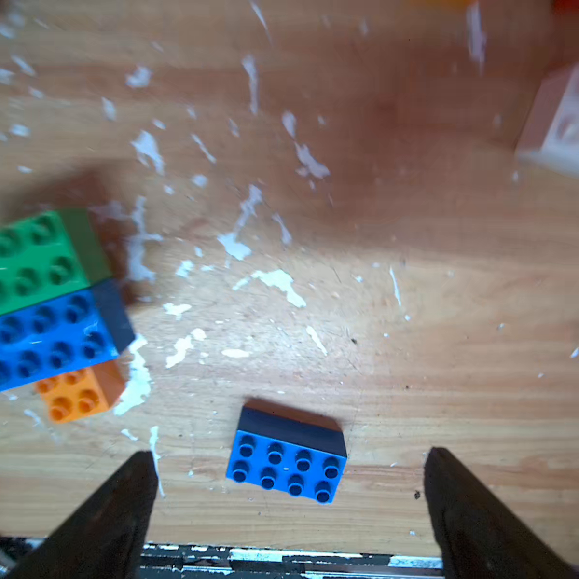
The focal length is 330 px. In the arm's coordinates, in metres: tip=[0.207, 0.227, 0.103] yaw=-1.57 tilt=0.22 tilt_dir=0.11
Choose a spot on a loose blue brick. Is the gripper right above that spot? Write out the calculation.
Loose blue brick: at (284, 472)
Spot straight below the gripper: (299, 336)
Gap right in the image ≈ -0.007 m
Gap up in the image ≈ -0.069 m
Image right, in the arm's axes = (cos(yaw), sin(yaw)) = (cos(-1.57), sin(-1.57)) = (0.001, -1.000)
Image up, in the arm's axes = (-sin(yaw), cos(yaw)) = (1.000, 0.001)
Move = gap right × image right + gap up × image up = -0.007 × (0.001, -1.000) + (-0.069) × (1.000, 0.001) = (-0.069, 0.007) m
Target = tip + move = (0.207, 0.227) + (-0.069, 0.007) = (0.138, 0.234) m
Distance to move = √((-0.069)² + 0.007²) = 0.069 m
Lined up (within 0.02 m)? 0.069 ≥ 0.02, so no
